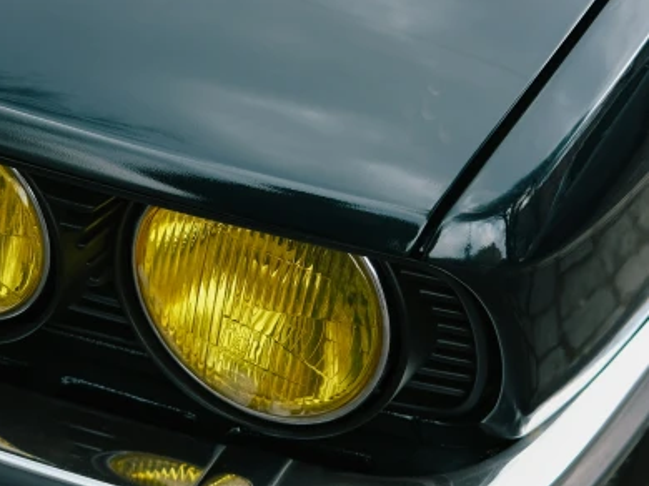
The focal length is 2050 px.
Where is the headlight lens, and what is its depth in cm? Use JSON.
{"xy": [263, 315], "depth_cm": 122.1}
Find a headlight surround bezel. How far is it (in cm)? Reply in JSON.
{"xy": [235, 410], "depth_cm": 126.3}
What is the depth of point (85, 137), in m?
1.16
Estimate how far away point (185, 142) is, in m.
1.16
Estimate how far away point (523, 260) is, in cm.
114.8
